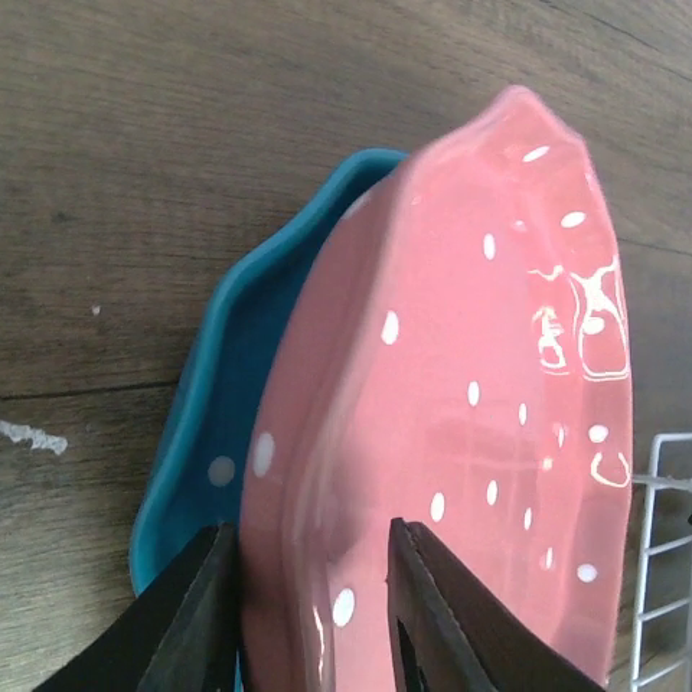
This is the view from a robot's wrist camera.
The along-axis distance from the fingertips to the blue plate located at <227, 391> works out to 5.3 centimeters.
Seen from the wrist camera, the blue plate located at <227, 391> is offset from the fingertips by 2.2 centimeters left.
